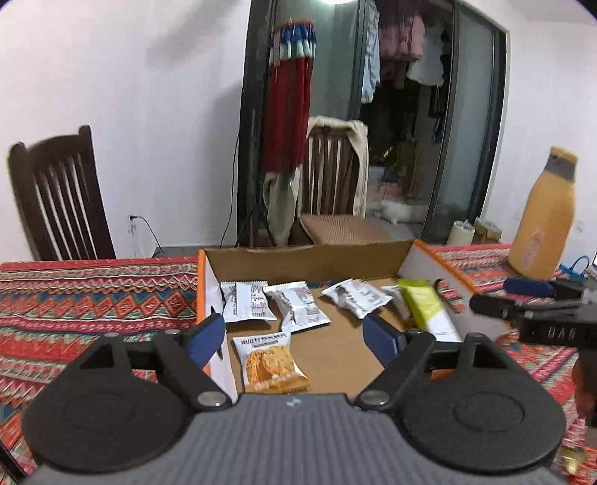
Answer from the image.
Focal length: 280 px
the spot at 418,205 range from camera:
2790 mm
the spot at 71,169 range from camera:
597 mm
the spot at 234,371 range from camera:
253 mm
the spot at 322,321 range from camera:
323 mm
